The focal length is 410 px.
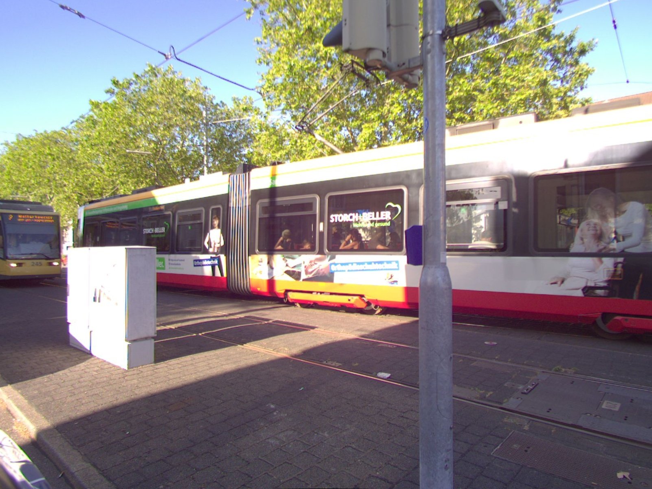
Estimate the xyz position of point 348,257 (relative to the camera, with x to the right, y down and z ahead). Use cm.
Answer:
(45, 26, 811)

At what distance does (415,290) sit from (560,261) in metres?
2.35

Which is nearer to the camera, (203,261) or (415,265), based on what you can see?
(415,265)

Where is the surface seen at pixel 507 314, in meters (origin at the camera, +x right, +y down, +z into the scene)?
(2.94, 1.10, 6.56)

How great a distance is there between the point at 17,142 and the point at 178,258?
173 feet

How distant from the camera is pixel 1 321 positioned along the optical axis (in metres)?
8.18

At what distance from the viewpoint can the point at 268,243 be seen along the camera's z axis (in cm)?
952

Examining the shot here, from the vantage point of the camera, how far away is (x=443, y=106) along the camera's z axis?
1851mm

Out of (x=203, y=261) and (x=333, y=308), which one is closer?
(x=333, y=308)

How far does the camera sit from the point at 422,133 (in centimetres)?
189

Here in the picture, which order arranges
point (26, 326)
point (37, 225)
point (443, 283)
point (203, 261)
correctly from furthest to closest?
point (37, 225), point (203, 261), point (26, 326), point (443, 283)

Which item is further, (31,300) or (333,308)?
(31,300)

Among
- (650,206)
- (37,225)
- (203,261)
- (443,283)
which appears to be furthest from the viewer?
(37,225)

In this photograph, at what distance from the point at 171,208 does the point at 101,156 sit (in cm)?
1981

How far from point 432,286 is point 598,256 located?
8.12 feet

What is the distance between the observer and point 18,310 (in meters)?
9.56

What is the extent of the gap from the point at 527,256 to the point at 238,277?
6.52 m

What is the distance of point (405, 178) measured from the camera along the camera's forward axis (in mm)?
7547

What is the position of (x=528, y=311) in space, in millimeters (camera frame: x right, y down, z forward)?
(3158, 1019, 6345)

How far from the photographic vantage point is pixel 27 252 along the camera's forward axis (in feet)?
53.2

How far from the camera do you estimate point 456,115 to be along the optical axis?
1.98 metres

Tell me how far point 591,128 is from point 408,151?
2.84m

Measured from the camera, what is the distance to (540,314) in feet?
20.4
